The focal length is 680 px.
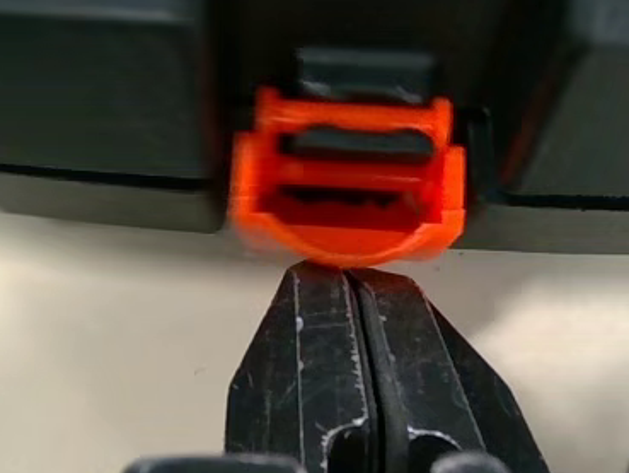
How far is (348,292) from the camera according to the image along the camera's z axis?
84 millimetres

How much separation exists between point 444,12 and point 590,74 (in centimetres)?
1.6

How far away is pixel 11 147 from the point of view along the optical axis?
3.23 inches

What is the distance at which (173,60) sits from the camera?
66 mm

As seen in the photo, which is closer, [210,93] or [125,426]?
[210,93]

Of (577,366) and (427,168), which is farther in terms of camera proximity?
(577,366)

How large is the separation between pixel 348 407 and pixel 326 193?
29mm

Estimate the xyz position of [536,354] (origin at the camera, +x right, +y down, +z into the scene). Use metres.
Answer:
(0.035, 0.019, 0.107)

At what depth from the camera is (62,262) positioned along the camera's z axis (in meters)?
0.11

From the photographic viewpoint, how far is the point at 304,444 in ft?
0.20

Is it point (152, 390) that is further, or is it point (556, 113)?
point (152, 390)

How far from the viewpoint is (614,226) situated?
94 mm

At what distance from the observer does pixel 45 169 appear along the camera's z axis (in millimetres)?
87

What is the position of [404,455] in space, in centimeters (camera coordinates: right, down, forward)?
(0.8, 2.0, 6.2)

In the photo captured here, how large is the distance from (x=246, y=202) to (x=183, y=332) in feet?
0.11

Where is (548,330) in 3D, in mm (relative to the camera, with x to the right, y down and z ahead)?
(37, 15, 108)

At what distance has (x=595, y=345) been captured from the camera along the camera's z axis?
108 millimetres

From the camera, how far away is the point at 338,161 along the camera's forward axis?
79 millimetres

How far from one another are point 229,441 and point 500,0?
0.170ft

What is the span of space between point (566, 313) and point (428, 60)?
0.177 ft
